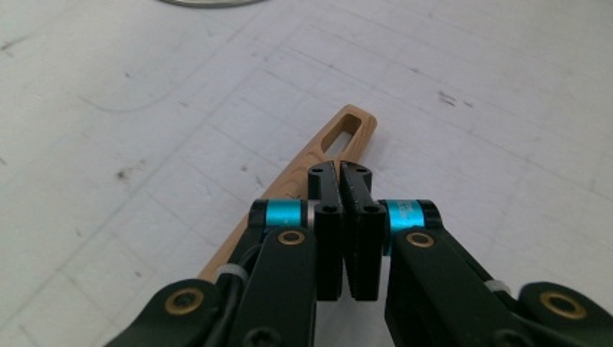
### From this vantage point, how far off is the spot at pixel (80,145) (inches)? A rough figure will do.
The spot at pixel (80,145) sits about 6 inches away.

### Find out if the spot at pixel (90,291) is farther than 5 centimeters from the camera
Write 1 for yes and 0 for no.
1

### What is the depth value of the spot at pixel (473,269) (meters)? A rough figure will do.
The depth is 0.06 meters.

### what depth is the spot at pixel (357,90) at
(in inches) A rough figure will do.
6 inches from the camera.

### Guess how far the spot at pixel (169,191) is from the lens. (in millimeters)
Looks like 128 millimeters.

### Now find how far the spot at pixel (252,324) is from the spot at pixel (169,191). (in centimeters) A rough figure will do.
I get 10 centimeters.

